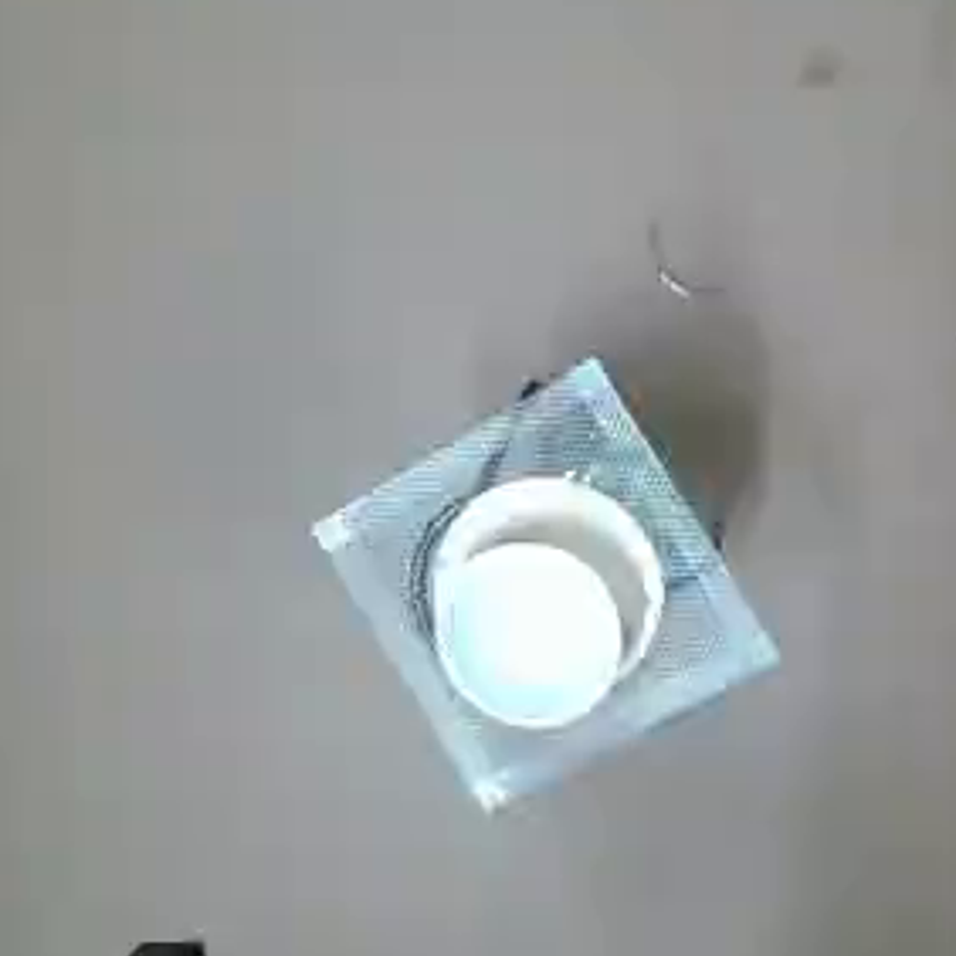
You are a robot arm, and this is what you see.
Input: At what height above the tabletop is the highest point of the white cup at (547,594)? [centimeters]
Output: 15.1 centimeters
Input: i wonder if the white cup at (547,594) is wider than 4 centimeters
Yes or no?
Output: yes
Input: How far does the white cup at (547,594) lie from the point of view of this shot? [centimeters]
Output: 45.8 centimeters
